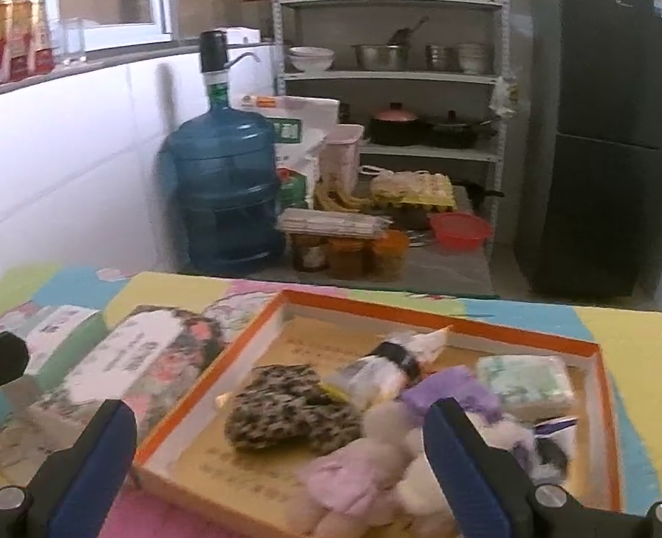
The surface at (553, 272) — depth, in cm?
The depth of the surface at (553, 272) is 190.0 centimetres.

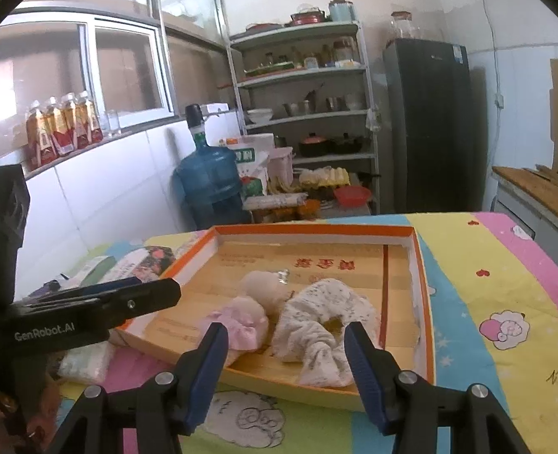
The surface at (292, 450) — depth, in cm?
The depth of the surface at (292, 450) is 12.6 centimetres.

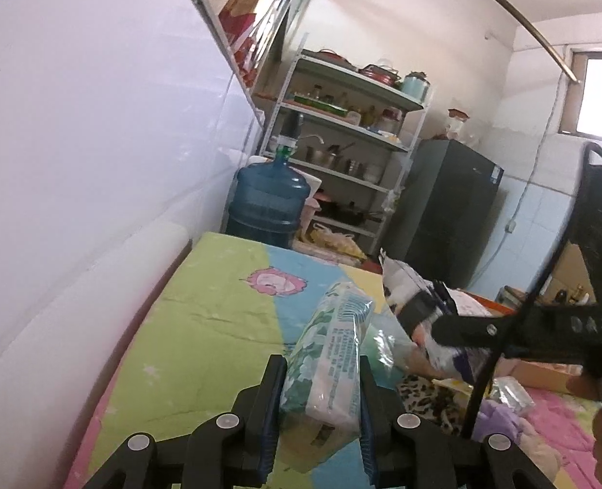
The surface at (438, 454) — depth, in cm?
The depth of the surface at (438, 454) is 5.5 centimetres.

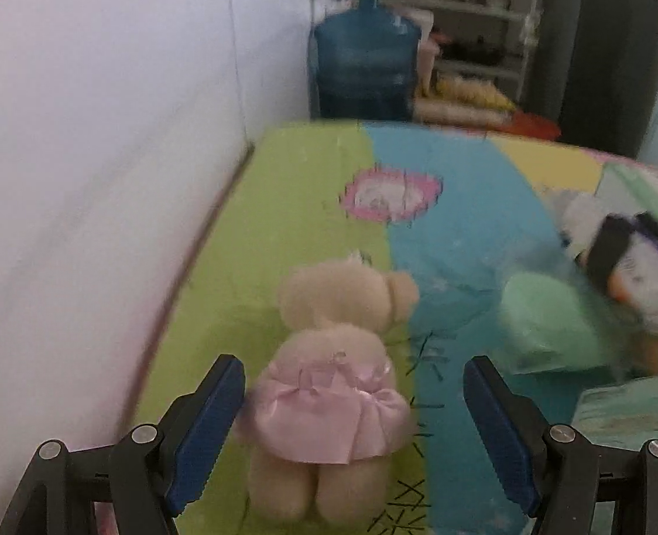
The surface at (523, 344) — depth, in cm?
The depth of the surface at (523, 344) is 12.6 centimetres.

